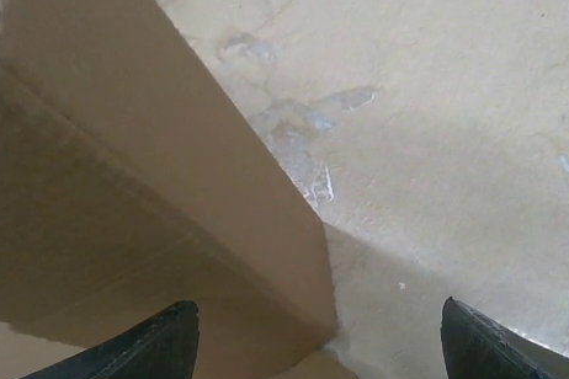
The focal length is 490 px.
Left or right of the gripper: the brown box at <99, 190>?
Left
